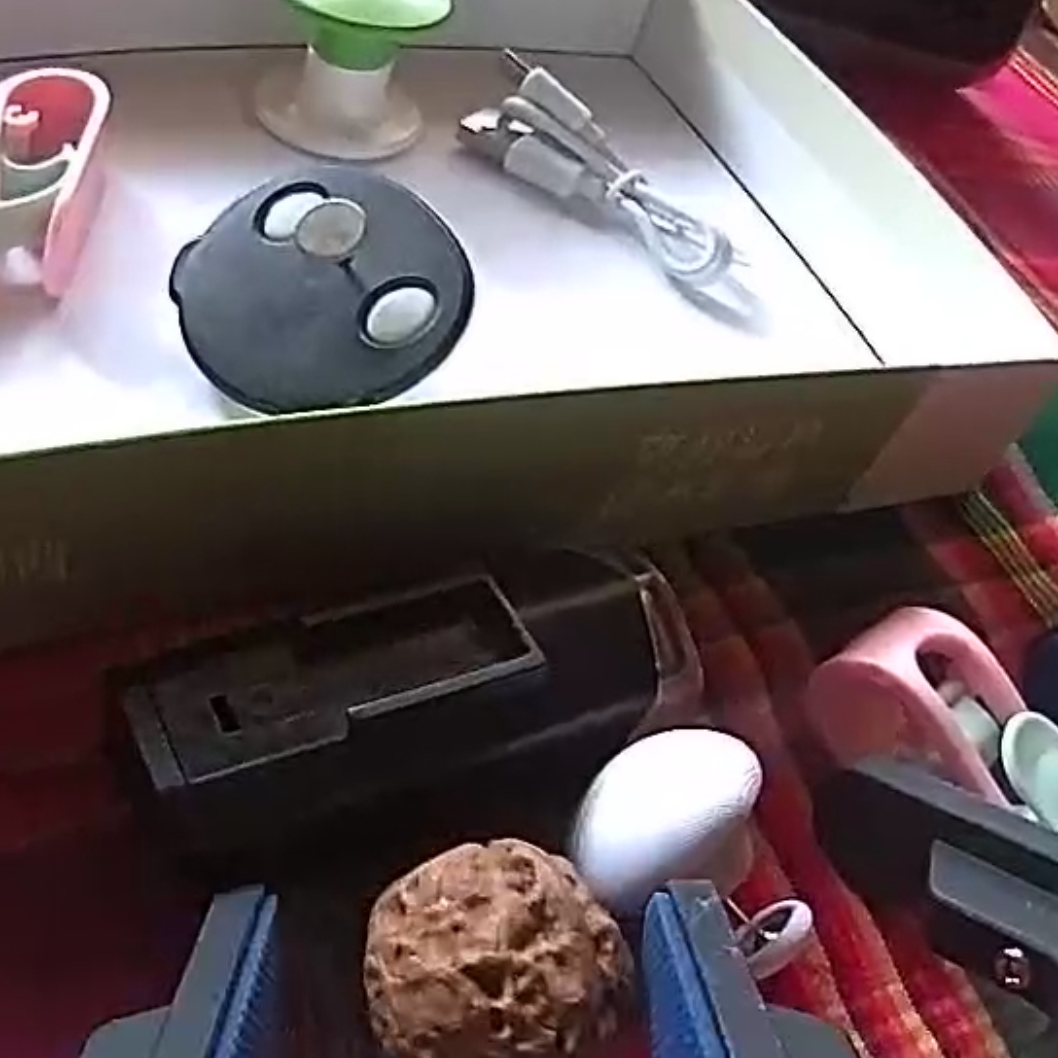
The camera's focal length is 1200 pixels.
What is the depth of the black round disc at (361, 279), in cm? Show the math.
Physical size ≈ 4.3 cm
Edge pixels: (184, 337), (464, 247)
Size in pixels = √((464 - 184)² + (337 - 247)²) = 294 px
Distance = focal length · physical size / size in pixels = 1200 · 4.3 / 294 = 17.6 cm
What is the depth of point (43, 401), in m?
0.164
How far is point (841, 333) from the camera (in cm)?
22.3
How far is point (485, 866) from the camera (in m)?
0.117
